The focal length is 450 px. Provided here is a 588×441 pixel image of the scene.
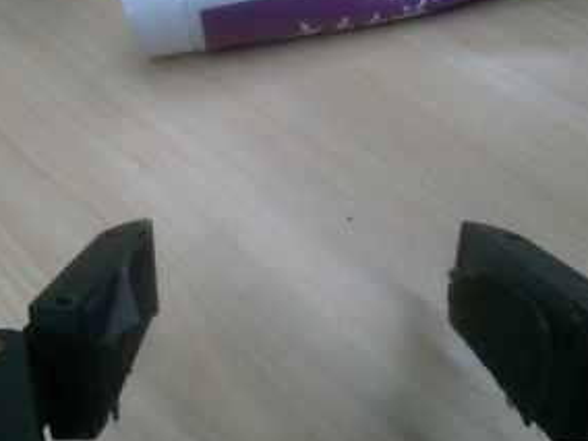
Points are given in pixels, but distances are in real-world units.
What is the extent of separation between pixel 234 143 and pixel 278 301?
0.054 metres

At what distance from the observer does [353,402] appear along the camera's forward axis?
0.112 m

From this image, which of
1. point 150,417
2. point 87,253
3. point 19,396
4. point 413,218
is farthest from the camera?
point 413,218

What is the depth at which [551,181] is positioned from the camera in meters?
0.138

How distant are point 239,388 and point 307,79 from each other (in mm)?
102

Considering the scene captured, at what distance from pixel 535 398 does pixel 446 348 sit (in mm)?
45

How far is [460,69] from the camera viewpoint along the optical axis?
15.6 centimetres

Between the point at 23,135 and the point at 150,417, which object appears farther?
the point at 23,135

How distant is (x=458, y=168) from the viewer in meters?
0.140

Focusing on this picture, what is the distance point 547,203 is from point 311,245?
69 millimetres

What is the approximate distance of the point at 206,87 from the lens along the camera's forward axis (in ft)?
0.506

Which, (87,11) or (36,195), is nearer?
(36,195)

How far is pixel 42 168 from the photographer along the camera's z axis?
141 mm

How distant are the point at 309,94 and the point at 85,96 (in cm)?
7.9

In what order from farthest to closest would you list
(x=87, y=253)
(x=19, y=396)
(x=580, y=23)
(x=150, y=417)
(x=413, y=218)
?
(x=580, y=23) > (x=413, y=218) > (x=150, y=417) > (x=87, y=253) > (x=19, y=396)

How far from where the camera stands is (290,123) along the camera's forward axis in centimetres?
14.8

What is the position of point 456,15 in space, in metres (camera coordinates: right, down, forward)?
(0.059, -0.075, 0.167)

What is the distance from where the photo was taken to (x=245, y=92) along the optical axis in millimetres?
153

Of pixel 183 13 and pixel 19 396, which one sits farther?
pixel 183 13

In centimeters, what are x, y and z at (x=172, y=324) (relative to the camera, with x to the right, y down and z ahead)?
(-3.3, 2.8, 12.0)

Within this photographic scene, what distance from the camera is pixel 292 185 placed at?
0.138 m

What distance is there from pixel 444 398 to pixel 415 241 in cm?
4.2

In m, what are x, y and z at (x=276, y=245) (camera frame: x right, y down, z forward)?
(-0.005, 0.007, 0.130)
